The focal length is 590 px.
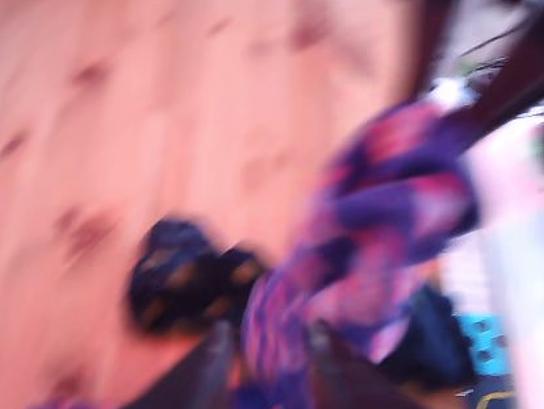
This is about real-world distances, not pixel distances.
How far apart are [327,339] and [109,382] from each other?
0.37m

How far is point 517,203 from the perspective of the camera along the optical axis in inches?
20.64

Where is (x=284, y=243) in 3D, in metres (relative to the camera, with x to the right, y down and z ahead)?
(0.011, 0.034, 0.513)

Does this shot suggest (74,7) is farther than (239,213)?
Yes

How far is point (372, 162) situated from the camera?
16.1 cm

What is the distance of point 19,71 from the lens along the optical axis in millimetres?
615

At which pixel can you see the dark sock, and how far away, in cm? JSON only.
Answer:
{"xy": [188, 270], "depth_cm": 45.4}

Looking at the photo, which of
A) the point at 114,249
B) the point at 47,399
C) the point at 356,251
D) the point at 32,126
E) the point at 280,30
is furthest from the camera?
the point at 280,30

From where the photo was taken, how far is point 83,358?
1.494 feet

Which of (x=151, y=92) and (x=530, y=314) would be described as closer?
(x=530, y=314)

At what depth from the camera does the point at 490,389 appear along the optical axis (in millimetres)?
445

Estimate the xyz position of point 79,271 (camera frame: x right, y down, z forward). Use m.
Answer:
(-0.162, 0.056, 0.495)

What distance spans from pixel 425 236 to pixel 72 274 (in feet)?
1.32

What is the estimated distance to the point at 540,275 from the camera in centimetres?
48.6

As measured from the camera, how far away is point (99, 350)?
0.46 meters

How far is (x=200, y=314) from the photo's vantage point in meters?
0.45

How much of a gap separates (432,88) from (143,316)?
1.073ft

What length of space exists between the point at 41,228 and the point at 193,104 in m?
0.19
